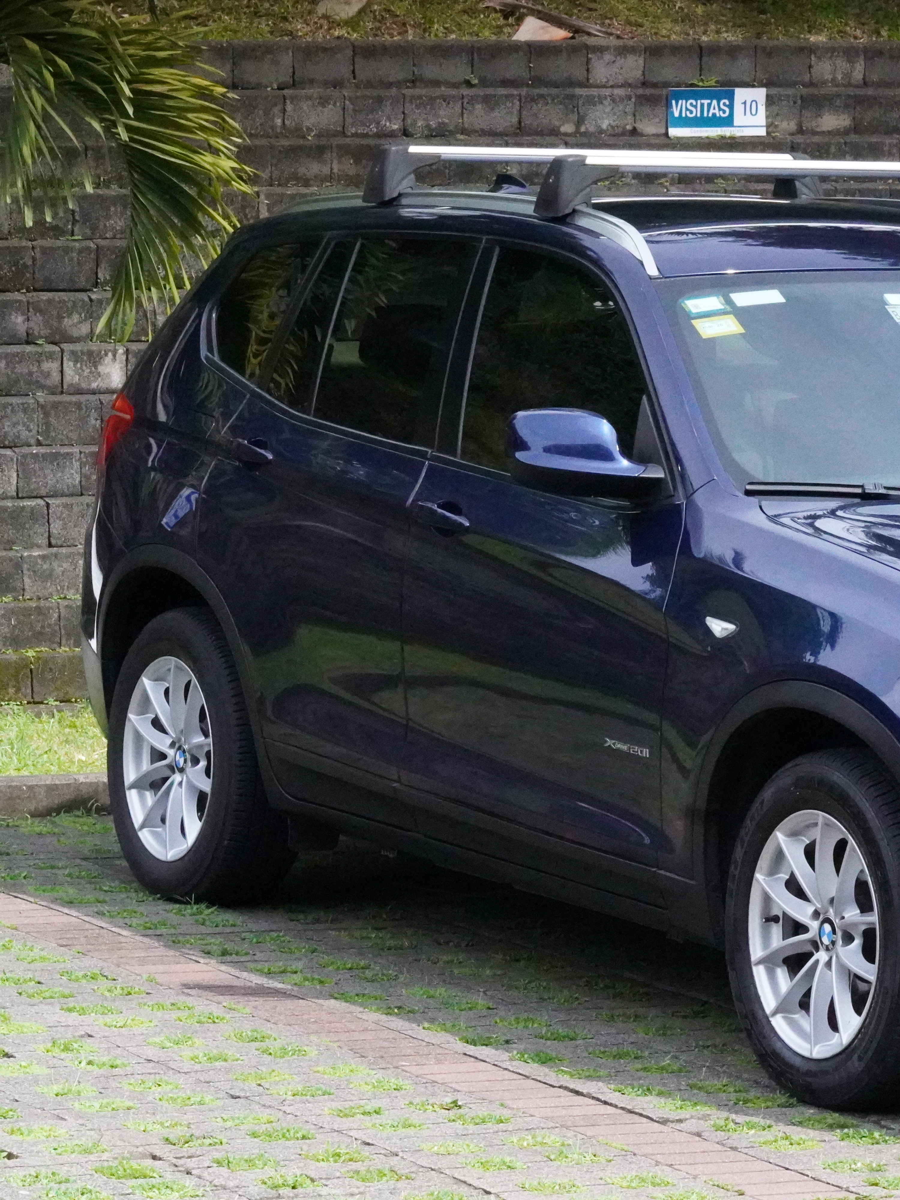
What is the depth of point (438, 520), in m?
11.765
